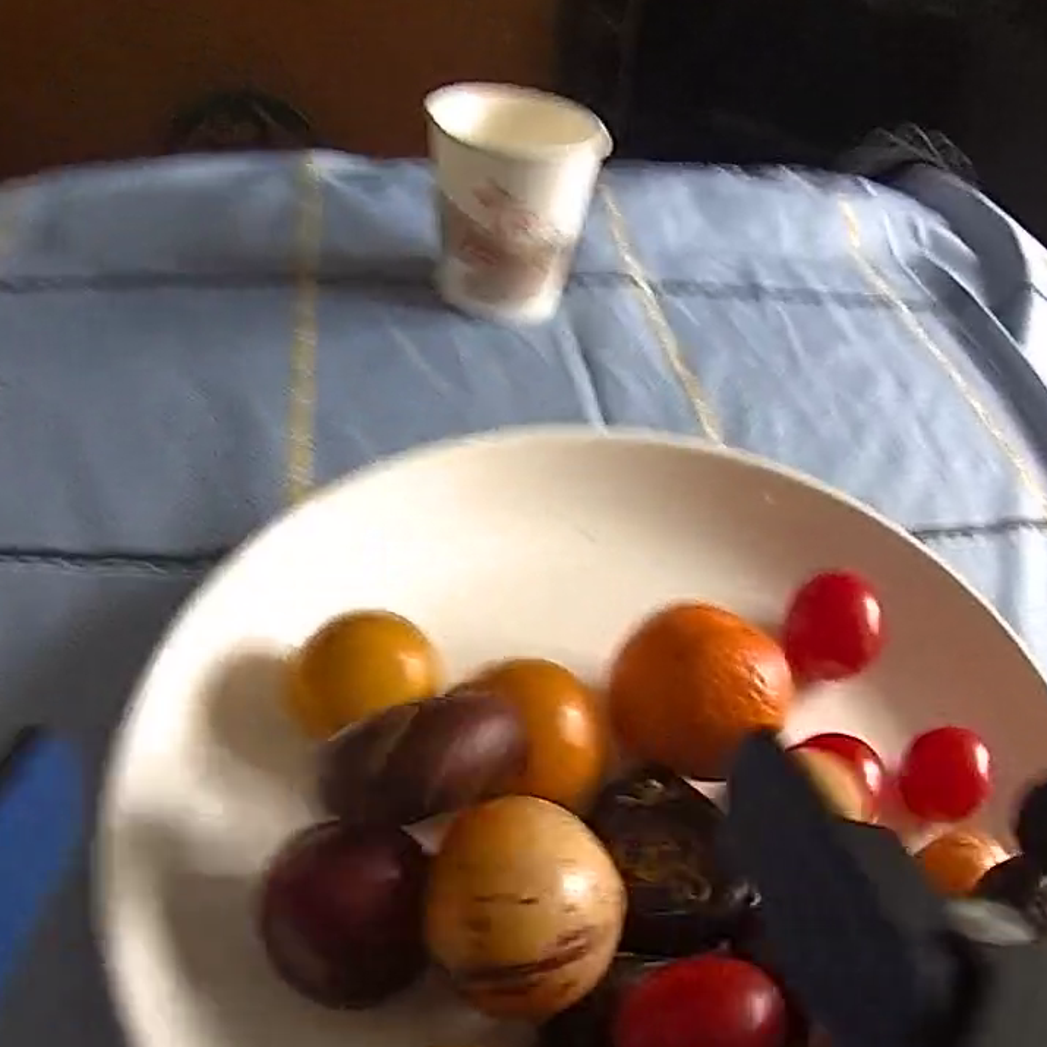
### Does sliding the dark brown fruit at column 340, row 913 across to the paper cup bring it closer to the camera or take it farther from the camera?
farther

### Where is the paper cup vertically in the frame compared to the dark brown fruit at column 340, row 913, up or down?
up

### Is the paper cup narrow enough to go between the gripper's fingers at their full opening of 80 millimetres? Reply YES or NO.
YES

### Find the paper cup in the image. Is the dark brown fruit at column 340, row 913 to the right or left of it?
left

